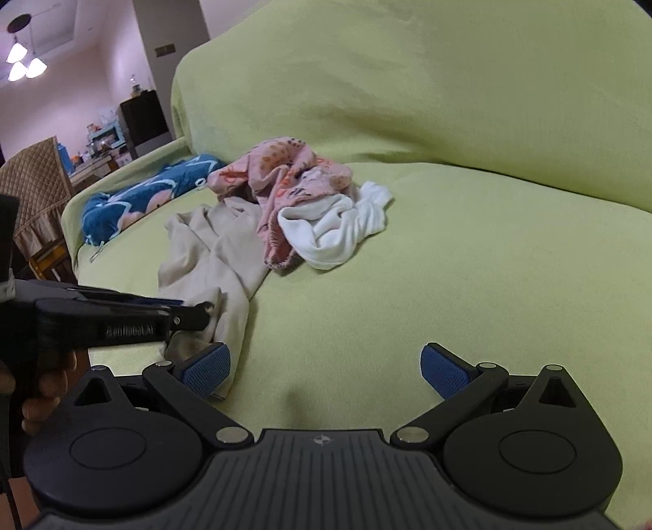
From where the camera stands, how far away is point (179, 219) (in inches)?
16.96

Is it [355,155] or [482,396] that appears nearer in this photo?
[482,396]

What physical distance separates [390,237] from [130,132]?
243.0 centimetres

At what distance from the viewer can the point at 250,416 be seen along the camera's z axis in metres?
0.183

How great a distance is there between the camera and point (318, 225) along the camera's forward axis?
310 mm

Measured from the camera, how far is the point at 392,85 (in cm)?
43.2

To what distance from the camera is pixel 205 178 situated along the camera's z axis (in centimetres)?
80.4

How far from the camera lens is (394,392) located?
17.4cm

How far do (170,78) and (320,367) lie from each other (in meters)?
2.523

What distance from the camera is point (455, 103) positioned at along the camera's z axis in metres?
0.374

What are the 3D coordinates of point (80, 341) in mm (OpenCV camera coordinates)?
(-115, 32, 109)

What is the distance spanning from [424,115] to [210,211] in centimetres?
37.1

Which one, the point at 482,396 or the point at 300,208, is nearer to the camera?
the point at 482,396

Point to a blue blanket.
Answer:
(135, 200)

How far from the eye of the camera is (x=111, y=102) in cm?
249.2

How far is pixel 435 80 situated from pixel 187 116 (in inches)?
36.01

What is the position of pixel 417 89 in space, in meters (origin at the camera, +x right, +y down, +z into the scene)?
(0.153, -0.295, 0.405)

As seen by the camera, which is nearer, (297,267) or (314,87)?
(297,267)
